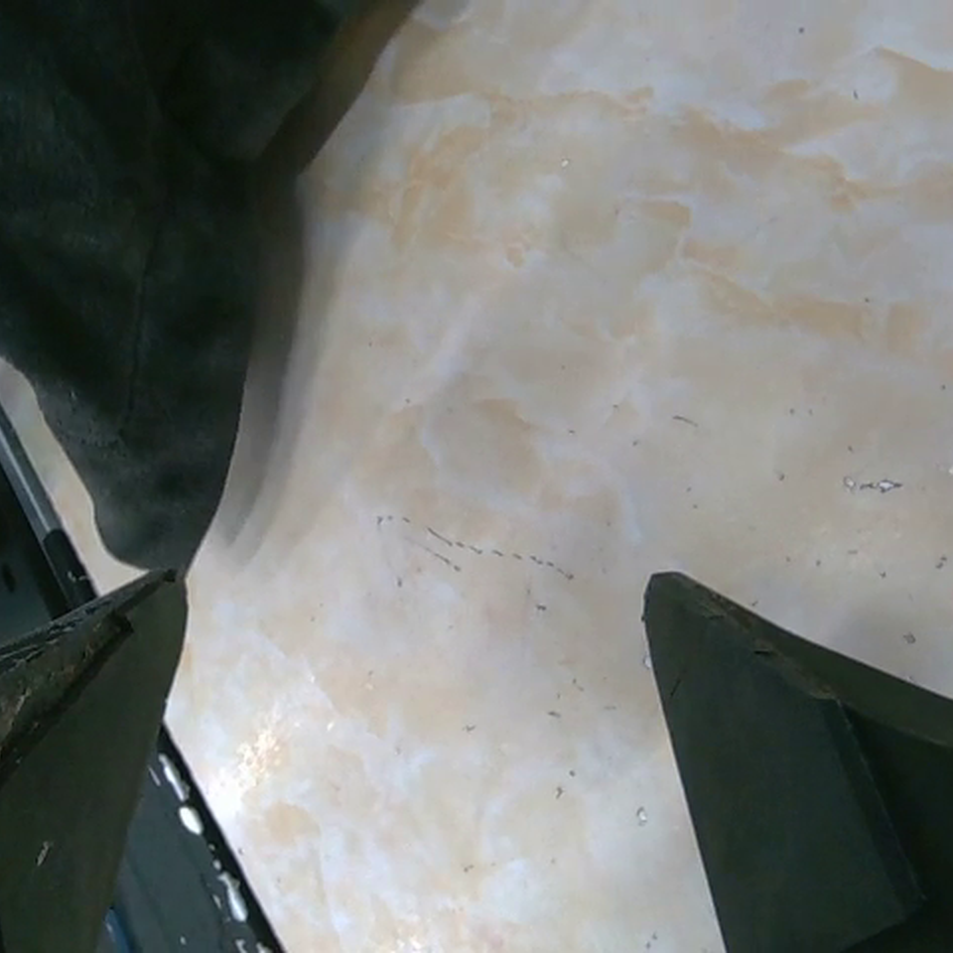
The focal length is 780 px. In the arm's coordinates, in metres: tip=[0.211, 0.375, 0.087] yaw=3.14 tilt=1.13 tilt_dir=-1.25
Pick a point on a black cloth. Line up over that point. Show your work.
Black cloth: at (88, 229)
Going straight down, the gripper lands at: (571, 595)
Error right in the image ≈ -0.104 m
Error up in the image ≈ 0.099 m
Image right, in the arm's axes = (cos(yaw), sin(yaw)) = (cos(3.14), sin(3.14)) = (-1.000, 0.002)
Image up, in the arm's axes = (-sin(yaw), cos(yaw)) = (-0.002, -1.000)
Move = error right × image right + error up × image up = -0.104 × (-1.000, 0.002) + 0.099 × (-0.002, -1.000) = (0.104, -0.099) m
Goal = tip + move = (0.211, 0.375) + (0.104, -0.099) = (0.315, 0.276) m
Distance to move = √(0.104² + (-0.099)²) = 0.144 m
Lined up to begin with (within 0.02 m)? 0.144 ≥ 0.02, so no
